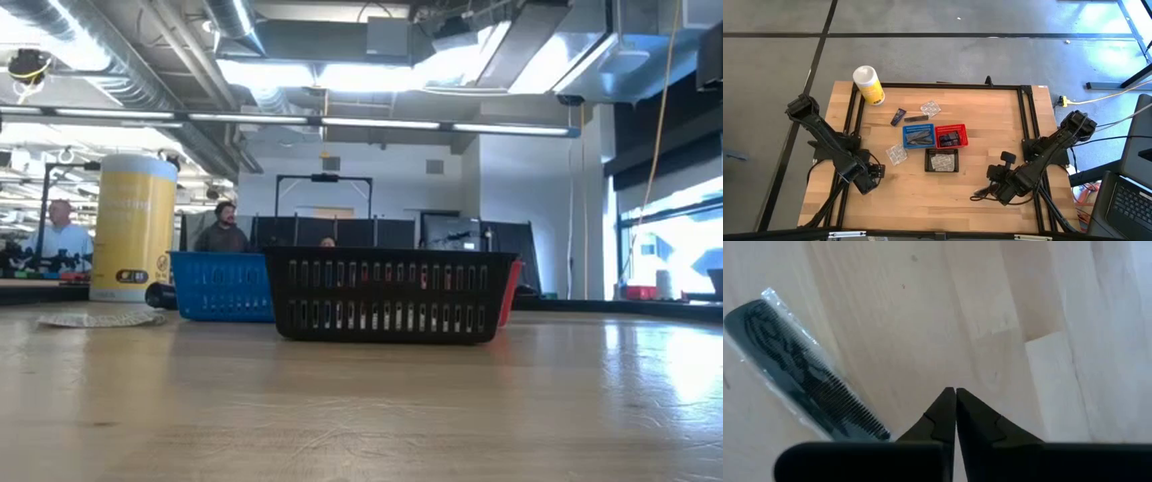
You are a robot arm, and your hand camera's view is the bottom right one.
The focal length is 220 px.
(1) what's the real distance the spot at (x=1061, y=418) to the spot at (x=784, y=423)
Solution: around 0.219 metres
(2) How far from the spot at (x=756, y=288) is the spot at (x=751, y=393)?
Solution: around 0.066 metres
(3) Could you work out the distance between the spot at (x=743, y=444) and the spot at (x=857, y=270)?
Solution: around 0.132 metres
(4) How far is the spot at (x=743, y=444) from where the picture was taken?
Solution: around 0.135 metres
